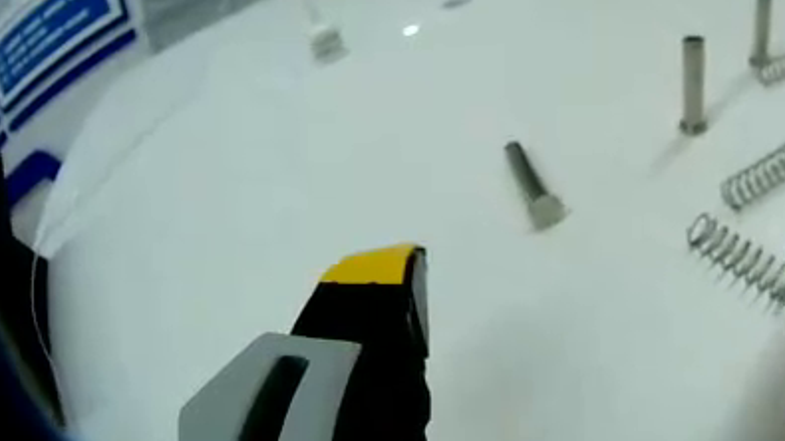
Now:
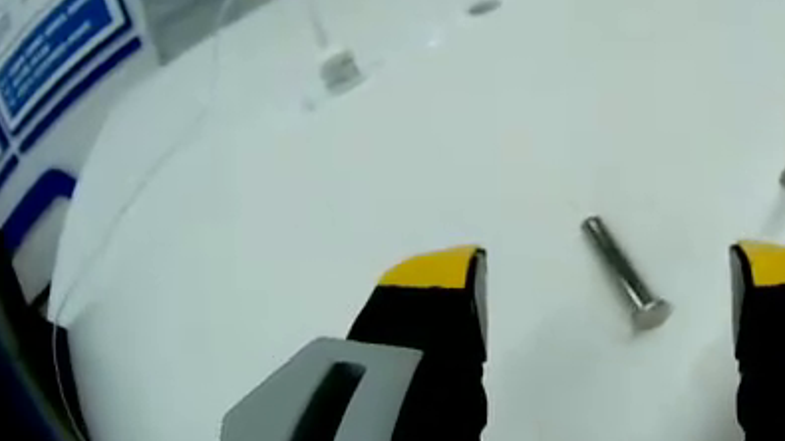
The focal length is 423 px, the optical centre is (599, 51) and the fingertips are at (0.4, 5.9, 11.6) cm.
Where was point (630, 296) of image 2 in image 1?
[528, 188]
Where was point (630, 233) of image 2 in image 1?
[544, 157]
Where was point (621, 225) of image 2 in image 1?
[537, 151]
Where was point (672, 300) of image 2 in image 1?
[569, 204]
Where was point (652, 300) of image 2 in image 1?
[547, 196]
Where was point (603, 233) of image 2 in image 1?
[519, 151]
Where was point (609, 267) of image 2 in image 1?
[520, 175]
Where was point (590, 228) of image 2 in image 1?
[509, 149]
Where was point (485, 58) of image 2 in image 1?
[452, 45]
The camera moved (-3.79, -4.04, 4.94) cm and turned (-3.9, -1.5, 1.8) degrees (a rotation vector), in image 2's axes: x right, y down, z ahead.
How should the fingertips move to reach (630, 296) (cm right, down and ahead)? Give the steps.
Match in image 1: (528, 188)
Lens distortion: too large to triangulate
Depth ≈ 14.6 cm
Right of the camera ≈ 1.2 cm
Down from the camera ≈ 9.7 cm
From the fingertips = (right, down, depth) - fingertips = (1.2, 9.7, 14.6) - (0.4, 5.9, 11.6) = (0.8, 3.8, 3.0) cm
Would the fingertips close on that exact spot? no
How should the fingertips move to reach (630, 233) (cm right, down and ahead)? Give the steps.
Match in image 1: (544, 157)
Lens distortion: too large to triangulate
Depth ≈ 18.6 cm
Right of the camera ≈ 1.5 cm
Down from the camera ≈ 8.6 cm
From the fingertips = (right, down, depth) - fingertips = (1.5, 8.6, 18.6) - (0.4, 5.9, 11.6) = (1.1, 2.7, 7.0) cm
Would the fingertips close on that exact spot? no
